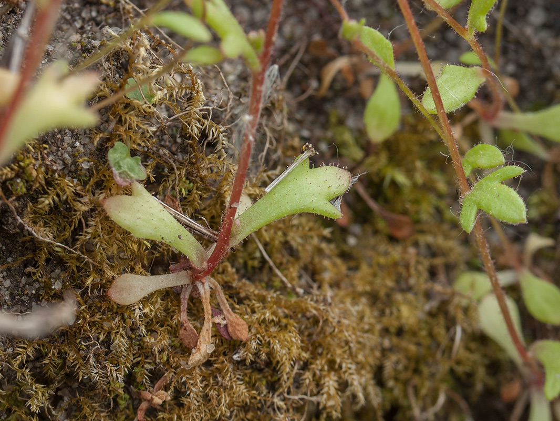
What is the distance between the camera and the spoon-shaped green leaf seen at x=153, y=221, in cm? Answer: 4.9 cm
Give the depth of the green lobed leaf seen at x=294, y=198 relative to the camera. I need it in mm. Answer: 52 mm
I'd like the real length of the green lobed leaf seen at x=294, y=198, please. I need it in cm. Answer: 1.0 cm
